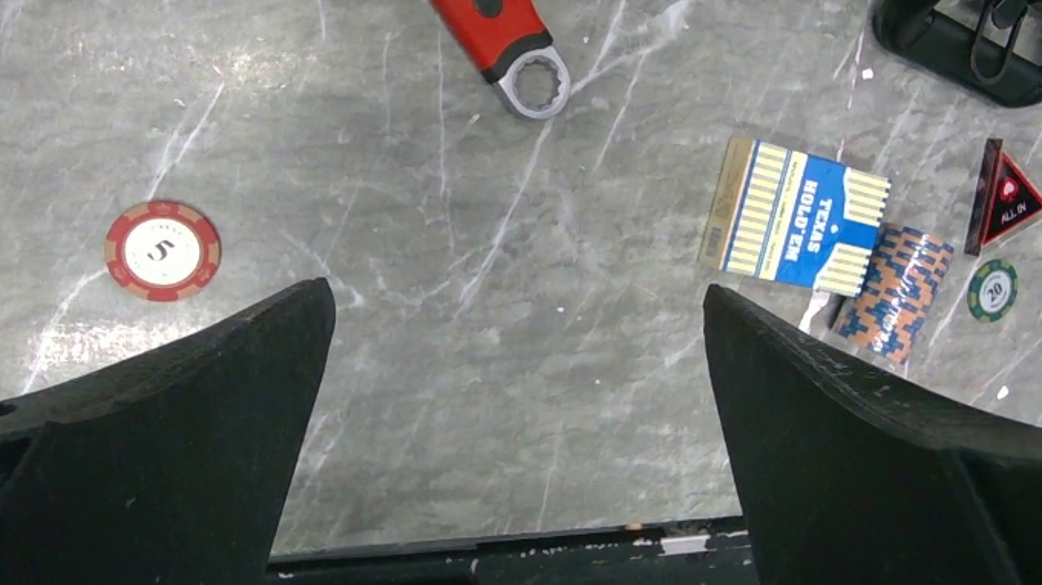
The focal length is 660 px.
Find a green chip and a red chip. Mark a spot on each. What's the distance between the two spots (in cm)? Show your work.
Green chip: pixel (992, 287), depth ≈ 40.8 cm
Red chip: pixel (163, 239), depth ≈ 25.5 cm
Difference across the image ≈ 42.9 cm
Depth difference = 40.8 − 25.5 = 15.3 cm
Straight-line distance = √(difference across the image² + depth difference²) = √(42.9² + 15.3²) = 45.5 cm
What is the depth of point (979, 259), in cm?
40.4
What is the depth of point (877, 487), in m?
0.073
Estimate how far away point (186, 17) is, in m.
0.247
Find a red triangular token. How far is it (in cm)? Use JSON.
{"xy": [1010, 202], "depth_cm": 39.3}
